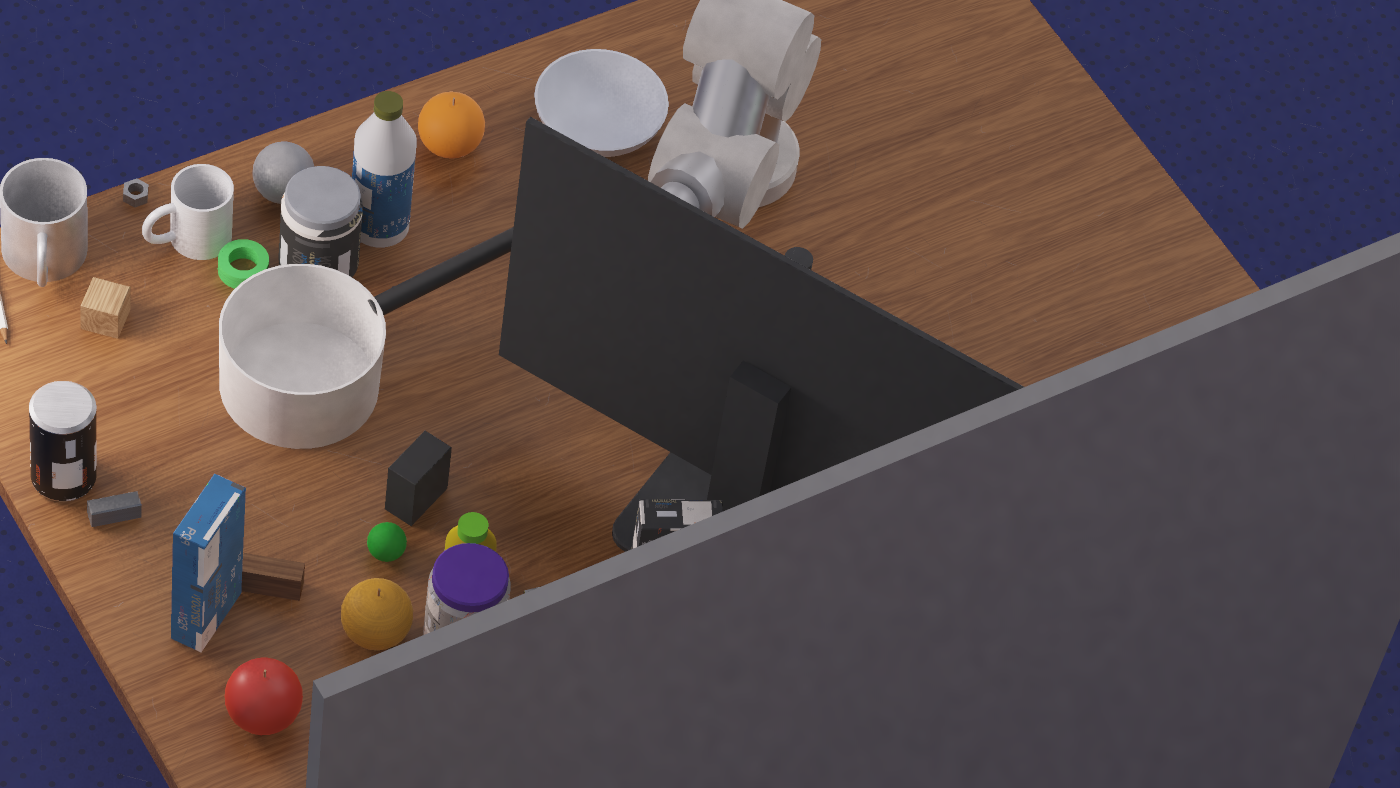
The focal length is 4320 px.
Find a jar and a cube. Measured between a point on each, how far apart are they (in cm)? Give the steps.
Jar: pixel (321, 220), depth ≈ 446.2 cm
Cube: pixel (105, 307), depth ≈ 445.6 cm
Difference across the image ≈ 24.0 cm
Depth difference = 446.2 - 445.6 = 0.6 cm
Total distance = sqrt(difference across the image^2 + depth difference^2) = sqrt(24.0^2 + 0.6^2) = 24.0 cm
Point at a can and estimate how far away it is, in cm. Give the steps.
Pixel: (63, 440)
Edge pixels: (30, 441), (95, 440)
Apparent size = sqrt((95 - 30)^2 + (441 - 440)^2) = 65 px
Actual size ≈ 6.4 cm
Depth = focal length * actual size / apparent size = 4320 * 6.4 / 65 = 425.4 cm
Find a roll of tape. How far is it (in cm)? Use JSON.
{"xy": [241, 252], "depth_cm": 455.8}
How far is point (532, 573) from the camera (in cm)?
436.1
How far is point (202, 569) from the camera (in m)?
4.147
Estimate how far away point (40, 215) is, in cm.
456.6
